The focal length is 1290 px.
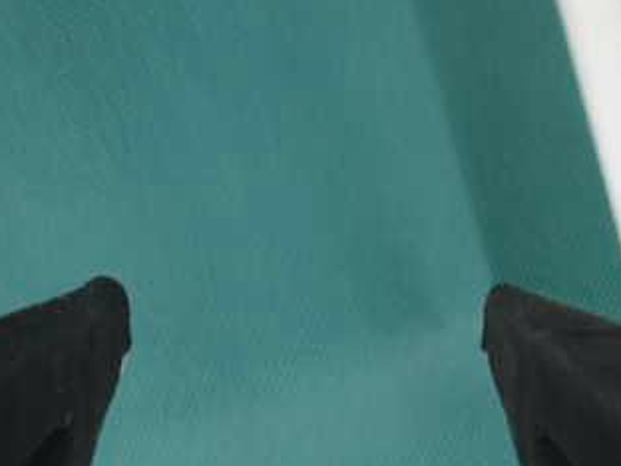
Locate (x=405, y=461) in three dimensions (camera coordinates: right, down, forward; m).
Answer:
(0.018, 0.043, 0.244)

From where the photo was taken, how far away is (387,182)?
235mm

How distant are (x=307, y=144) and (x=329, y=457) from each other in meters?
0.06

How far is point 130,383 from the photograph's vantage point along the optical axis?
234 millimetres

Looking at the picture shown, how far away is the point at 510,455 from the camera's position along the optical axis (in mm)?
247

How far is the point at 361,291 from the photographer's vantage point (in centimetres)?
23.7

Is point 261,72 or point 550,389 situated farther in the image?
point 261,72

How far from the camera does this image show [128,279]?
23.1 centimetres

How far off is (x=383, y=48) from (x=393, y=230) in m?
0.03

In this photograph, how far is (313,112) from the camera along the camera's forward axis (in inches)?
9.08

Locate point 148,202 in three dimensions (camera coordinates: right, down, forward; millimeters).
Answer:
(-29, -5, 229)

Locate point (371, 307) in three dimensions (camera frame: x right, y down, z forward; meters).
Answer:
(0.011, 0.014, 0.238)

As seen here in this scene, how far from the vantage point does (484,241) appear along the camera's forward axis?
0.24m

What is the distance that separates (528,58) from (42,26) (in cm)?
8.6

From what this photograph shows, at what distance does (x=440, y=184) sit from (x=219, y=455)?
2.53 inches

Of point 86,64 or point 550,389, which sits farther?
point 86,64

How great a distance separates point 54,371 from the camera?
124 mm

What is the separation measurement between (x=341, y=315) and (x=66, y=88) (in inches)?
2.50

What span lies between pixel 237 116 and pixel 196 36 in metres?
0.02

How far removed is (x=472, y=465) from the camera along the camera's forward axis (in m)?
0.25
